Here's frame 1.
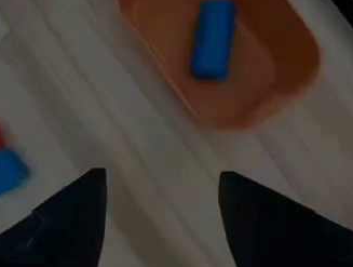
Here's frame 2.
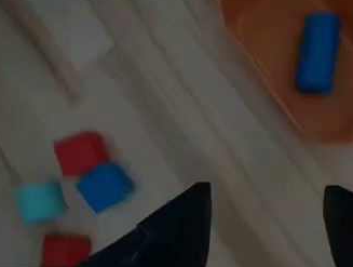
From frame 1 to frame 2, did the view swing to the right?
no
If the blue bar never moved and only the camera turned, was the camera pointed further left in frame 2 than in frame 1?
yes
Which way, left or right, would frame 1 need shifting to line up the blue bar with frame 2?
right
